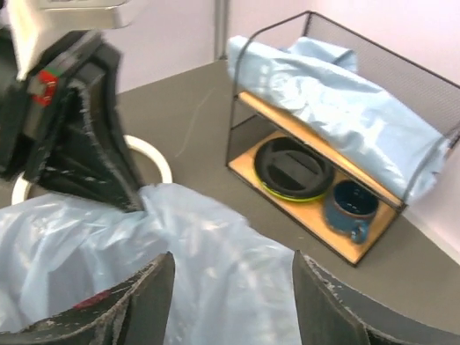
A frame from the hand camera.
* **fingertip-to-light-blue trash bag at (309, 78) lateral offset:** Right by 95 mm.
